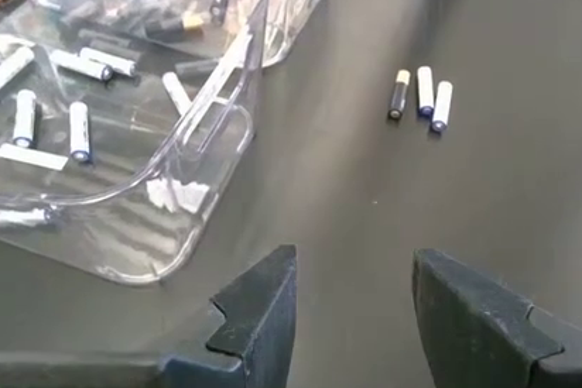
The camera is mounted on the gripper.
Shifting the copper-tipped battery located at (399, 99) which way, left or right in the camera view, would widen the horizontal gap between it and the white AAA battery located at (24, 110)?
right
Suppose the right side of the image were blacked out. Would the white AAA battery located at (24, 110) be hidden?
no
